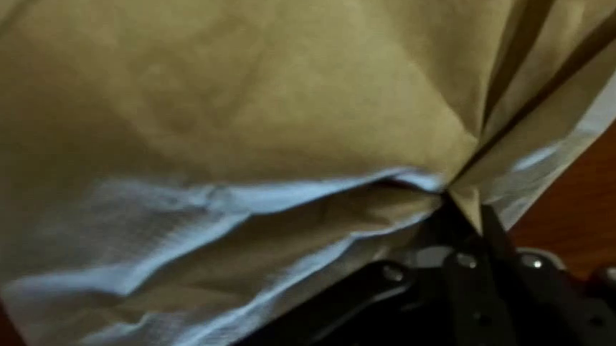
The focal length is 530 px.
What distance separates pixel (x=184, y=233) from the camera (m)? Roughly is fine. approximately 0.15 metres
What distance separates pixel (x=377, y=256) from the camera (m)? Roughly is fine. approximately 0.16 metres
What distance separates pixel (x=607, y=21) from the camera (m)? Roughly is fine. approximately 0.15 metres
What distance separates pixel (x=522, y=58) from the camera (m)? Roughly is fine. approximately 0.15 metres
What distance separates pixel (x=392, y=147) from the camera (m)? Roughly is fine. approximately 0.15 metres
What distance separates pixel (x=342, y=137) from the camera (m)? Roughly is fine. approximately 0.15 metres
